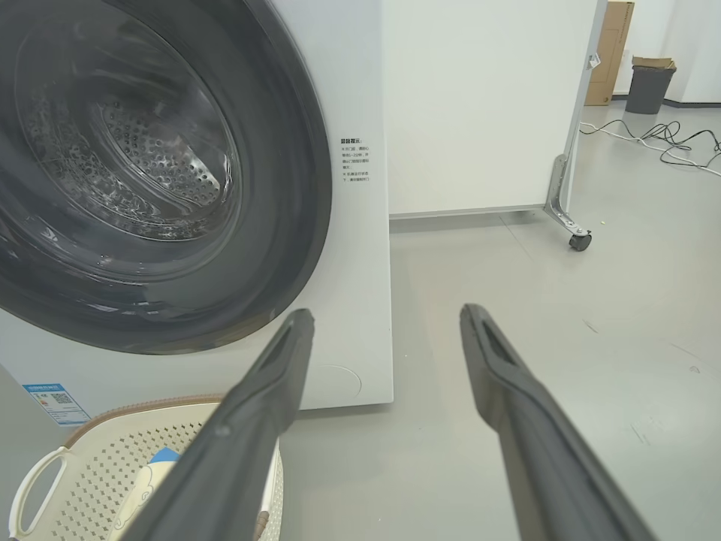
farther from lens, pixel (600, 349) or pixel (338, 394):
pixel (600, 349)
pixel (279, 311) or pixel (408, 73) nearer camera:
pixel (279, 311)
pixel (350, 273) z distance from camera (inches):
19
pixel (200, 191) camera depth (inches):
18
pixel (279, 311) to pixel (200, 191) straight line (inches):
7
